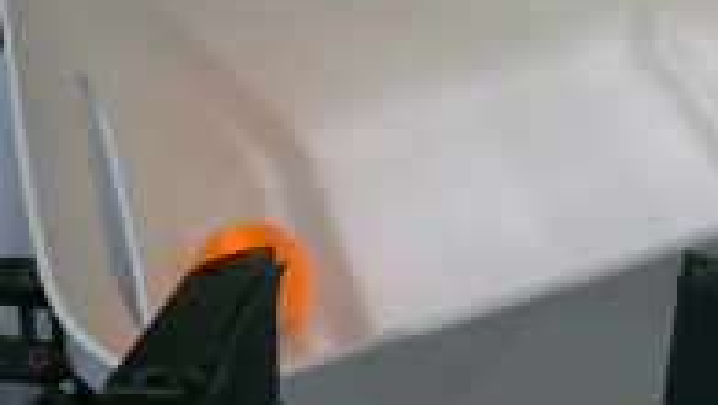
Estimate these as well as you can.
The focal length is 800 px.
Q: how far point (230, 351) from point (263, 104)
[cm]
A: about 25.1 centimeters
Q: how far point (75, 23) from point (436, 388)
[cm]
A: about 15.7 centimeters
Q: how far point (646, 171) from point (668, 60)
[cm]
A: about 5.7 centimeters
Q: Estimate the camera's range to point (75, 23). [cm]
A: about 23.7 centimeters
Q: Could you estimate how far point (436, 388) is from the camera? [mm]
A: about 146 millimeters
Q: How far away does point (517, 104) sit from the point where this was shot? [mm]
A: about 338 millimeters
